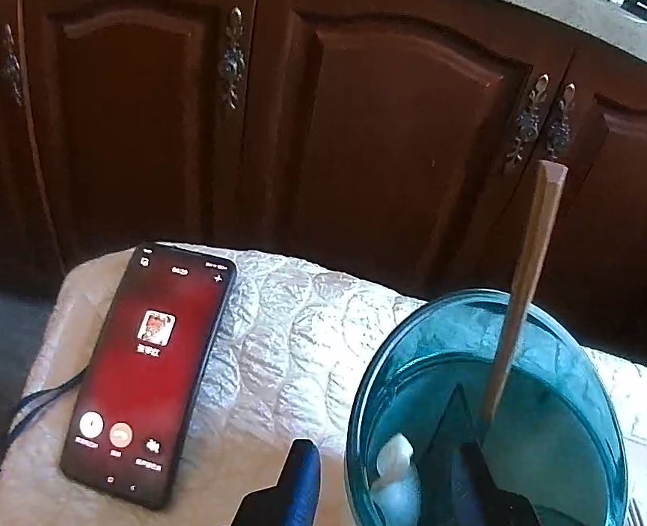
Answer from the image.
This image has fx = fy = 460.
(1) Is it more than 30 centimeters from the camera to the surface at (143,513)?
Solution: no
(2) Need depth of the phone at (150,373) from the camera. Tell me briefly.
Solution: 25.8 centimeters or so.
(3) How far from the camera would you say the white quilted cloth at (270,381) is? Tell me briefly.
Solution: 26.9 centimeters from the camera.
